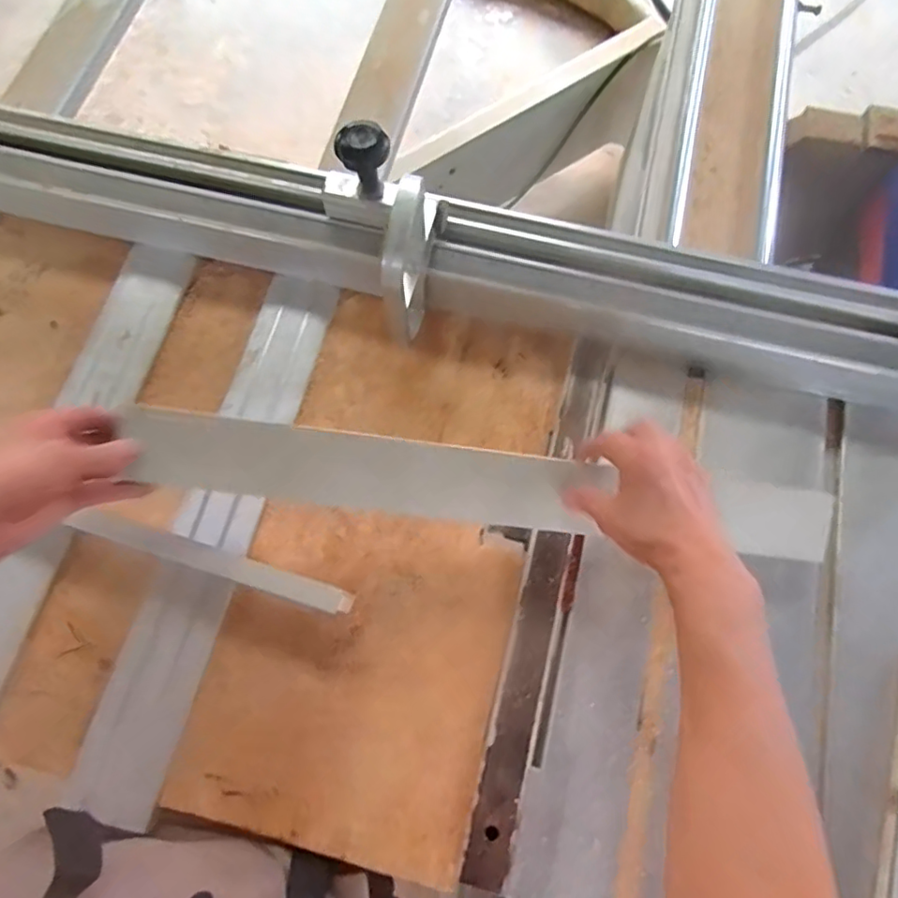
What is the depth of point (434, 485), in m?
0.49
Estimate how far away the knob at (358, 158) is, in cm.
53.7
